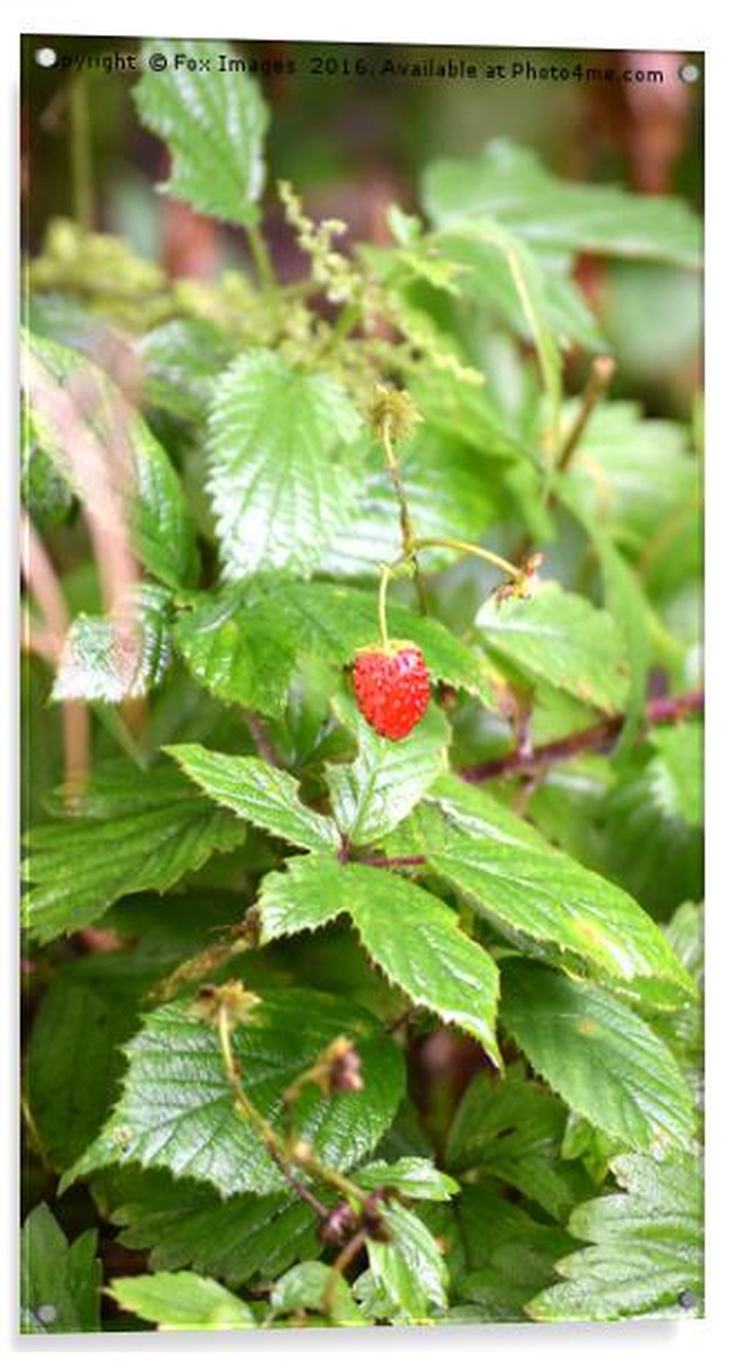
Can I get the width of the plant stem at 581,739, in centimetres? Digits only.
0.3
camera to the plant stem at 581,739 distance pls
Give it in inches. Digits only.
18.5
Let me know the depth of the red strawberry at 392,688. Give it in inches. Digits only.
15.0
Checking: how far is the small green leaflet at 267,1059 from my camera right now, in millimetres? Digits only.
397
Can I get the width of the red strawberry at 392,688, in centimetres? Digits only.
1.1
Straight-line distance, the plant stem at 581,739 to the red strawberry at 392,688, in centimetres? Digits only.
9.4
